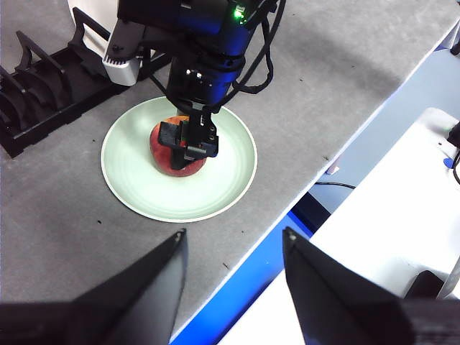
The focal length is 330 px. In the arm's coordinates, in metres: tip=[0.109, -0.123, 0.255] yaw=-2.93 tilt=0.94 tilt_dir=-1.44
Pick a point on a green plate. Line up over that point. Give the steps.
Green plate: at (130, 187)
Spot straight below the gripper: (209, 330)
Error right in the image ≈ -0.106 m
Error up in the image ≈ 0.160 m
Image right, in the arm's axes = (cos(yaw), sin(yaw)) = (cos(-2.93), sin(-2.93)) = (-0.978, -0.210)
Image up, in the arm's axes = (-sin(yaw), cos(yaw)) = (0.210, -0.978)
Move = error right × image right + error up × image up = -0.106 × (-0.978, -0.210) + 0.160 × (0.210, -0.978) = (0.137, -0.134) m
New position = tip + move = (0.109, -0.123) + (0.137, -0.134) = (0.246, -0.257) m
Distance to move = √(0.137² + (-0.134)²) = 0.192 m
Lined up before the move (within 0.02 m)? 0.192 ≥ 0.02, so no
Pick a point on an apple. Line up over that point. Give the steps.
Apple: at (169, 154)
Spot straight below the gripper: (209, 330)
Error right in the image ≈ -0.058 m
Error up in the image ≈ 0.184 m
Image right, in the arm's axes = (cos(yaw), sin(yaw)) = (cos(-2.93), sin(-2.93)) = (-0.978, -0.210)
Image up, in the arm's axes = (-sin(yaw), cos(yaw)) = (0.210, -0.978)
Move = error right × image right + error up × image up = -0.058 × (-0.978, -0.210) + 0.184 × (0.210, -0.978) = (0.095, -0.168) m
New position = tip + move = (0.109, -0.123) + (0.095, -0.168) = (0.204, -0.291) m
Distance to move = √(0.095² + (-0.168)²) = 0.193 m
Lined up before the move (within 0.02 m)? 0.193 ≥ 0.02, so no
